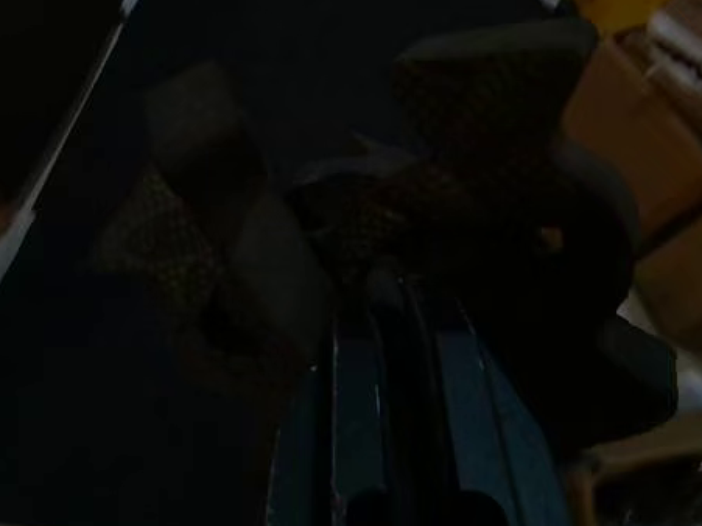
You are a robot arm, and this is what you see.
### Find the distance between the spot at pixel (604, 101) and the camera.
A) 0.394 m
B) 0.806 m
B

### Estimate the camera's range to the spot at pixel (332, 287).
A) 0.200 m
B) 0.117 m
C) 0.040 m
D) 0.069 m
B

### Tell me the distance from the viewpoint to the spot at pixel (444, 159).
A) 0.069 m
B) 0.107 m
B

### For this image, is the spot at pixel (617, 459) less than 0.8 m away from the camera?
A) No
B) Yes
B

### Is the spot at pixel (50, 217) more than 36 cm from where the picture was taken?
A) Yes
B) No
A

